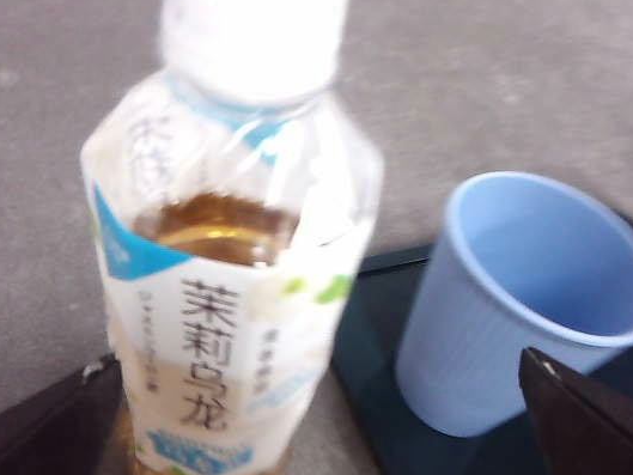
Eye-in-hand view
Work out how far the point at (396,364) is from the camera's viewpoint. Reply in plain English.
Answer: The z-distance from the camera to the point at (396,364) is 27.9cm.
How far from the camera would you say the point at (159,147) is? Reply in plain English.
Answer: Measured from the camera, the point at (159,147) is 10.7cm away.
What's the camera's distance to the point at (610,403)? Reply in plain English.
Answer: Relative to the camera, the point at (610,403) sits at a depth of 9.2cm.
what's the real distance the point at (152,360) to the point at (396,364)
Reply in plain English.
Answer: The actual distance between the point at (152,360) and the point at (396,364) is close to 17.6cm.
